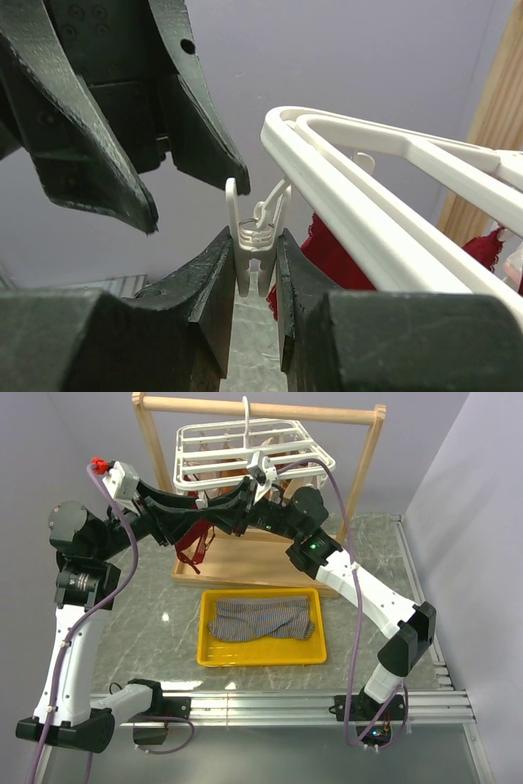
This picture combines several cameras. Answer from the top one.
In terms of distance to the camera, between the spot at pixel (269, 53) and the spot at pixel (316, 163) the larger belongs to the spot at pixel (269, 53).
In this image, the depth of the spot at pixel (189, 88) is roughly 14.4 cm.
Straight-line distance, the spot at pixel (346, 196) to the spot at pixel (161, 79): 12.1 cm.
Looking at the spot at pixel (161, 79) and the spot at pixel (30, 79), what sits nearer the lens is the spot at pixel (30, 79).
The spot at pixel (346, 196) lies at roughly 8.7 cm from the camera.
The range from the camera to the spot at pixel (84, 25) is 14.8 cm.
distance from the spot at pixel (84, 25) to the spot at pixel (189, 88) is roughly 6.0 cm
